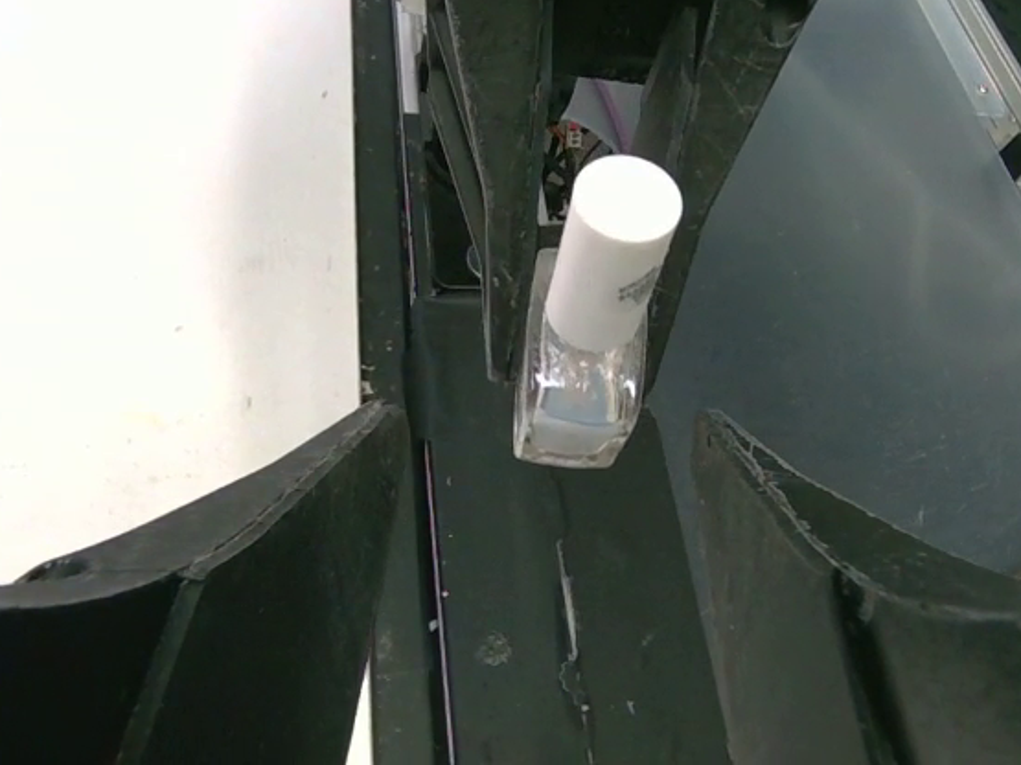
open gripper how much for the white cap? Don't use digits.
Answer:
Fourteen millimetres.
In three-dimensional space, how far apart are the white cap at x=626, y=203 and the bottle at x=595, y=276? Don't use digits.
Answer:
Twelve millimetres.
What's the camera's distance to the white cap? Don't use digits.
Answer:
One hundred eight millimetres.
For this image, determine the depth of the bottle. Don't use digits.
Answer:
One hundred fourteen millimetres.
